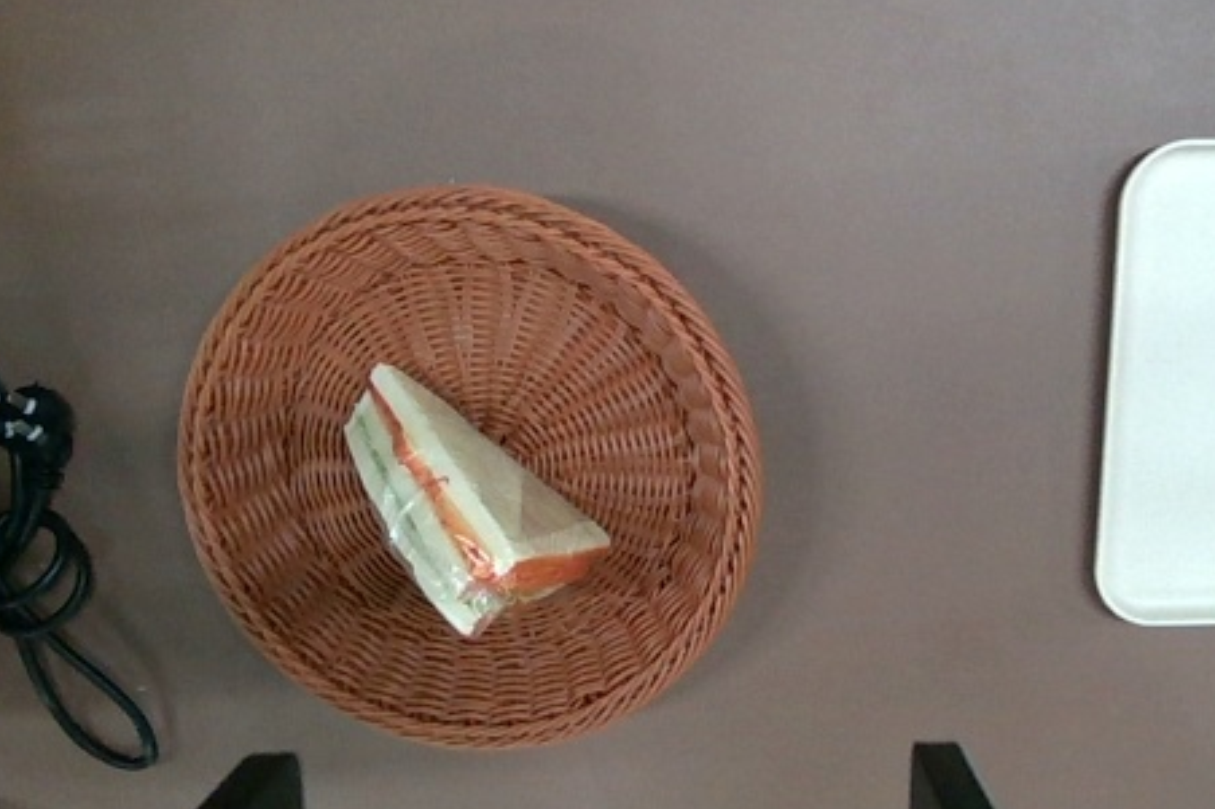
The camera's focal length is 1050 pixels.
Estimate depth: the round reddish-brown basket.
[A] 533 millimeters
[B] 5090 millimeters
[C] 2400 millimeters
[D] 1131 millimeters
[A]
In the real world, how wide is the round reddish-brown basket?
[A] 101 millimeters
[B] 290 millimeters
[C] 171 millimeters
[B]
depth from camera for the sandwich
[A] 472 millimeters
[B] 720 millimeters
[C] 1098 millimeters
[A]
